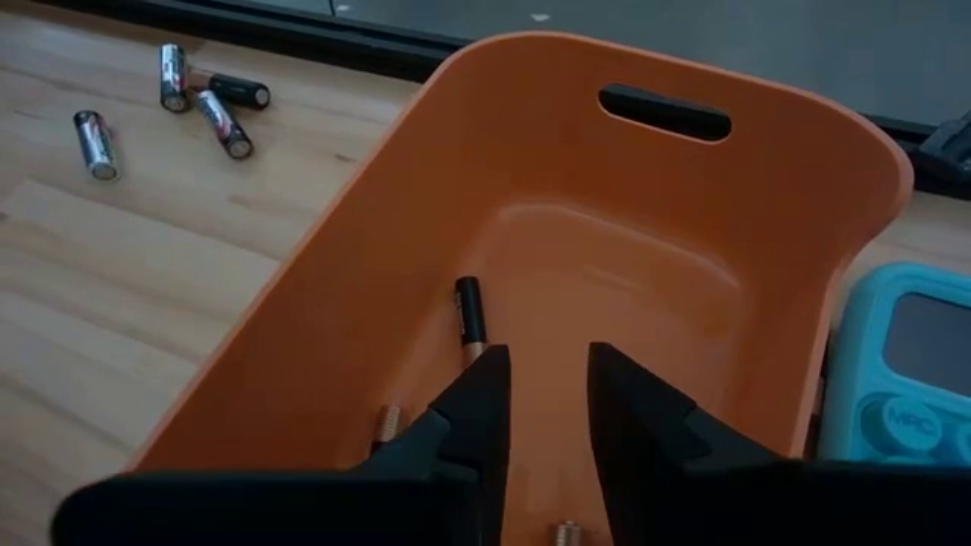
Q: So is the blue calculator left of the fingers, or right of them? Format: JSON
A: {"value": "right"}
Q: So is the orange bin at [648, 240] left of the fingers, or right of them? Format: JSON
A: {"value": "right"}
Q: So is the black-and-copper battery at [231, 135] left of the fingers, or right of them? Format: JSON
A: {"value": "left"}
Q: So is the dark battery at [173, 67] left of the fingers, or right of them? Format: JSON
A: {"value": "left"}
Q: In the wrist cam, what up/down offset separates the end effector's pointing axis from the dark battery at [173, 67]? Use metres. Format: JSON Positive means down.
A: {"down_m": -0.069}
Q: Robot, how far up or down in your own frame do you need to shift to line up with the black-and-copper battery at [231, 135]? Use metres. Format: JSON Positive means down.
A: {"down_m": -0.033}
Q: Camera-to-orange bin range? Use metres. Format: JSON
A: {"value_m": 0.213}
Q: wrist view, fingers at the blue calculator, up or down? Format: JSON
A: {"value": "down"}
